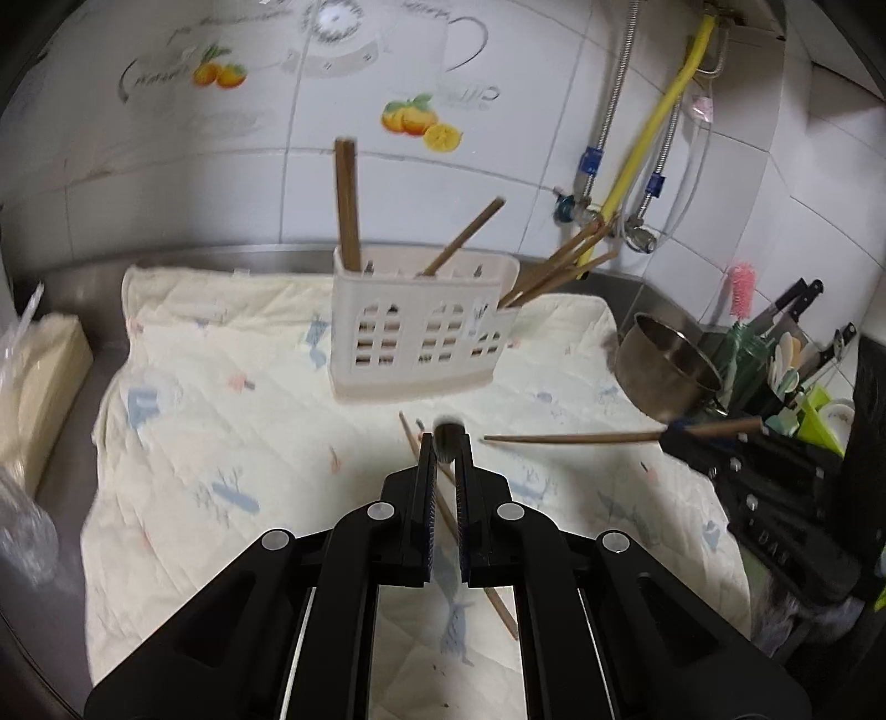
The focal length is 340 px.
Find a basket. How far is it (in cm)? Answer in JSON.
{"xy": [407, 336], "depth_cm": 31.1}
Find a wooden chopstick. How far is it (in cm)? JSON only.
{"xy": [435, 263], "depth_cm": 26.7}
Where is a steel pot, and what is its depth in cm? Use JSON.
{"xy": [665, 376], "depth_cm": 39.0}
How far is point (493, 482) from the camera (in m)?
0.093
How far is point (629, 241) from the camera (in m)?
0.488
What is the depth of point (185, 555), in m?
0.167
